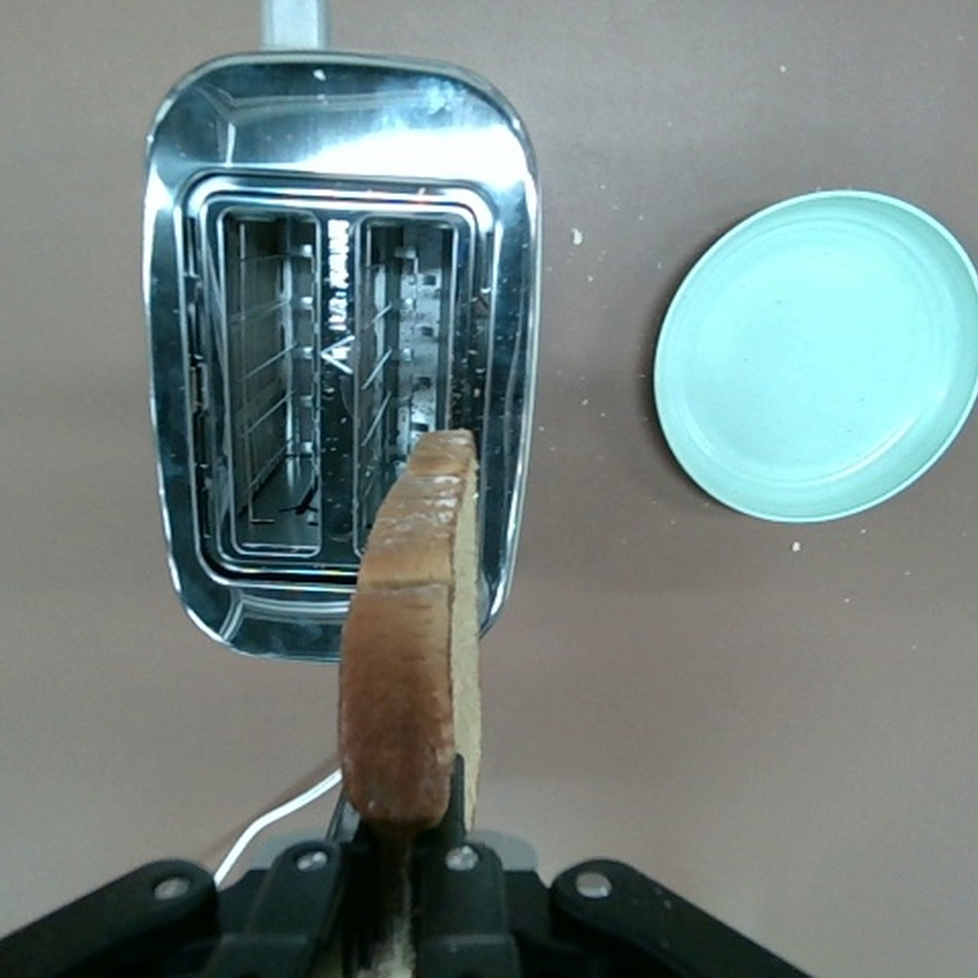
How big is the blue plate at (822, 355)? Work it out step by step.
Physical size ~ 19.7 cm
Edge pixels: (696, 480), (946, 231)
Apparent size = sqrt((946 - 696)**2 + (480 - 231)**2) = 353 px
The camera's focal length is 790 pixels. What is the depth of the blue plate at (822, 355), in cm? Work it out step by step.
Distance from the camera = focal length * physical size / apparent size = 790 * 19.7 / 353 = 44.1 cm
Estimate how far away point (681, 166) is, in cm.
45.4
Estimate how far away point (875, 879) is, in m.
0.626
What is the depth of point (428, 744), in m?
0.117
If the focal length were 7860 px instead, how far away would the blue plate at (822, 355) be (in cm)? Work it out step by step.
Distance from the camera = focal length * physical size / apparent size = 7860 * 19.7 / 353 = 438.6 cm
